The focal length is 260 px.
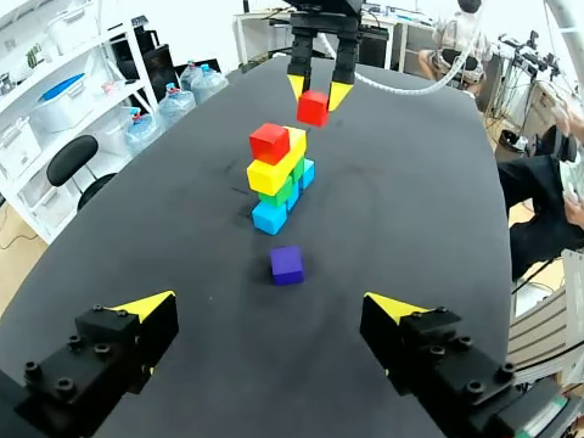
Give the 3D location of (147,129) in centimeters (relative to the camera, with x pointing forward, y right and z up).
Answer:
(125.4, -83.2, 51.5)

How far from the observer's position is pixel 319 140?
43.6cm

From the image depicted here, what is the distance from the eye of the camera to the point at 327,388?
20.4 centimetres

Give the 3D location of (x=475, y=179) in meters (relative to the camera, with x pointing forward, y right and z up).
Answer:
(0.367, 0.328, 0.063)

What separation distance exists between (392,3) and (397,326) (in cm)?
313.8

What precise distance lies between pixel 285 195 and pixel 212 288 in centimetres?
13.9

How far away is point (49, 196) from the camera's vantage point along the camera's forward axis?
942 millimetres

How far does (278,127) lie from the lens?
0.257 meters

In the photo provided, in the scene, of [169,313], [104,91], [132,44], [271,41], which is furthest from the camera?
[271,41]

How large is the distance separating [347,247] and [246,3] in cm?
300.1

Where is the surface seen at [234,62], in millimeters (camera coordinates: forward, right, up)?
(2527, -642, 1816)

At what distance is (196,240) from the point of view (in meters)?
0.315

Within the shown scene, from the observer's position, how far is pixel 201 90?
158.5 centimetres

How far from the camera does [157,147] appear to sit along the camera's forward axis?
1.480ft

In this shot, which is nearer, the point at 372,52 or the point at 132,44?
the point at 132,44

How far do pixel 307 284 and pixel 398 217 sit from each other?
0.155 metres

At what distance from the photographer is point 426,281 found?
0.874 ft

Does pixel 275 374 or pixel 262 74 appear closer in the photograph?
pixel 275 374

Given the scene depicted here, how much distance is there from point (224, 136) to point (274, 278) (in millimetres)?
305

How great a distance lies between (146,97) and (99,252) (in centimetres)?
165.4

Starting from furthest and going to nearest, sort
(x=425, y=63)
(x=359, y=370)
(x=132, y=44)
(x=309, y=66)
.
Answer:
(x=425, y=63), (x=132, y=44), (x=309, y=66), (x=359, y=370)

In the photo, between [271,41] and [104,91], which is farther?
[271,41]

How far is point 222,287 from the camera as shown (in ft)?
0.900
